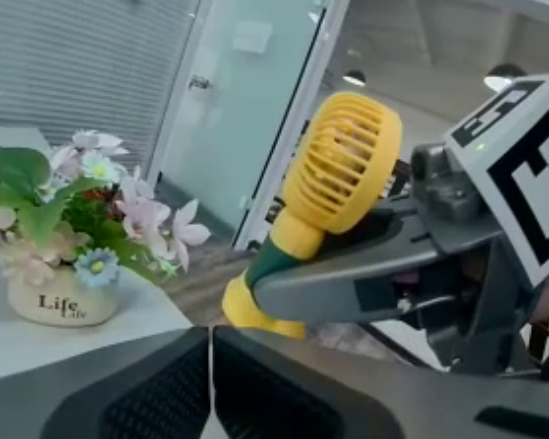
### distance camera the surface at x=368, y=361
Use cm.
8.6

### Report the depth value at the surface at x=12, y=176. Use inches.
7.1

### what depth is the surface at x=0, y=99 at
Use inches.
21.5

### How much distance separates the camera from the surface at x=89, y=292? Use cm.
25.3

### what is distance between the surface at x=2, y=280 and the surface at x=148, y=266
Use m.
0.199

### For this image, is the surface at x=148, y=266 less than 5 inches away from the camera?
no

